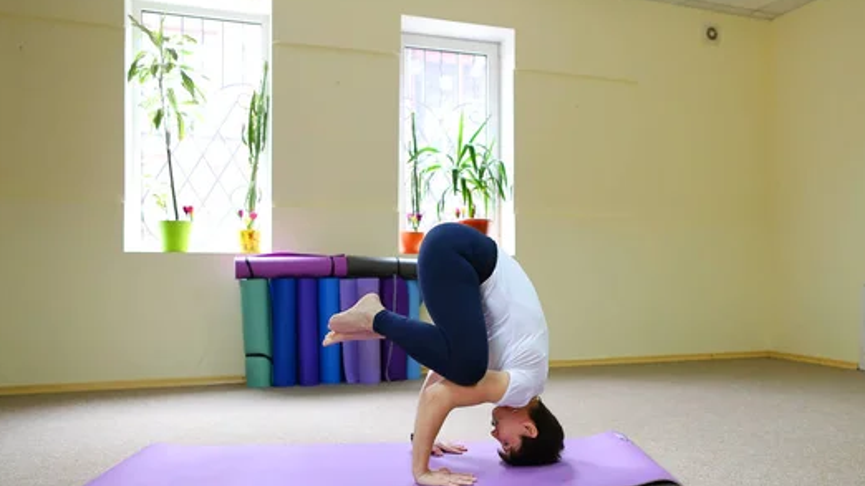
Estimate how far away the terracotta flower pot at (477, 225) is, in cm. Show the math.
Edges: (459, 220), (488, 233)
Physical size: about 20.3 cm
Size in the image = sqrt((488 - 459)^2 + (233 - 220)^2) = 32 px
Focal length: about 670 px
Depth = focal length * physical size / size in the image = 670 * 20.3 / 32 = 425.0 cm
